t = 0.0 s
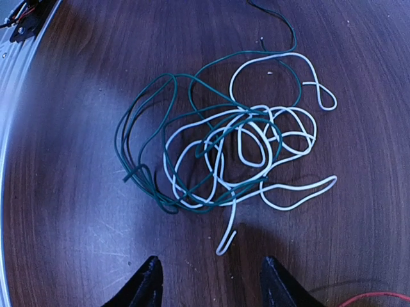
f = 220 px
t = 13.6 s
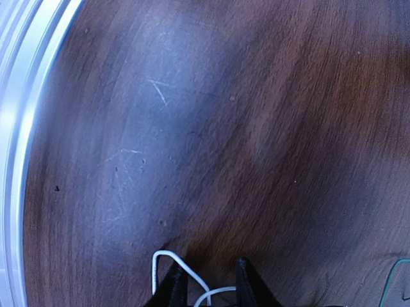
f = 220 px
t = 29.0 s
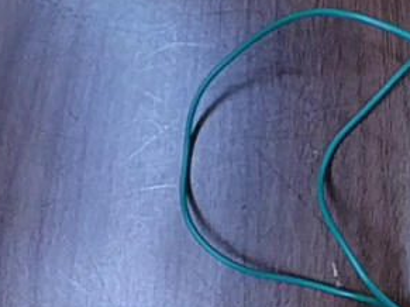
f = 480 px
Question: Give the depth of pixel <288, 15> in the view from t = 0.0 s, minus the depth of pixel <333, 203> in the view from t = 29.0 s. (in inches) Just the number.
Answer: 2.6

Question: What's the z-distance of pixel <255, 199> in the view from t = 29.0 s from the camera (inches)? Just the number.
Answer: 5.5

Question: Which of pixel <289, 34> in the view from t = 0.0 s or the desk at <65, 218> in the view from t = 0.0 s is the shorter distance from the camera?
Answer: desk at <65, 218> in the view from t = 0.0 s

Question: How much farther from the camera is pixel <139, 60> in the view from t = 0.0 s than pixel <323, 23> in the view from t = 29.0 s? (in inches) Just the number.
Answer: 2.0

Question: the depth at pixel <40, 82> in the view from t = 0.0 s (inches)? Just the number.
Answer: 7.6

